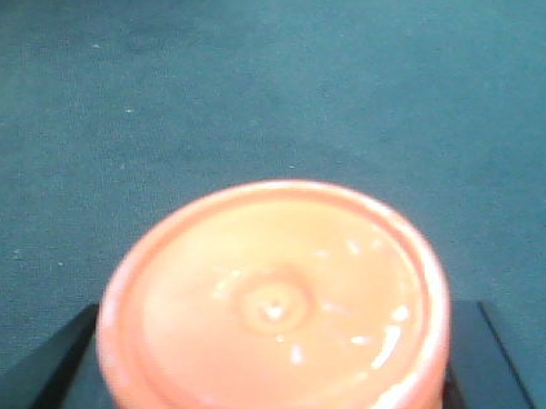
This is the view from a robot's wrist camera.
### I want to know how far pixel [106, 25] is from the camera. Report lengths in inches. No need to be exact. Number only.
29

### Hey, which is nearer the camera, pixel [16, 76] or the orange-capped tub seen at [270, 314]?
orange-capped tub seen at [270, 314]

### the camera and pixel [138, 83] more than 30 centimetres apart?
Yes

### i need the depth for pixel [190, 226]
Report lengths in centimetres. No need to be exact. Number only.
10

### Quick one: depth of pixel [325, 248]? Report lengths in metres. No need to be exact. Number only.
0.09

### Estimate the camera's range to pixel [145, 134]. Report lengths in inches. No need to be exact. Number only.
24

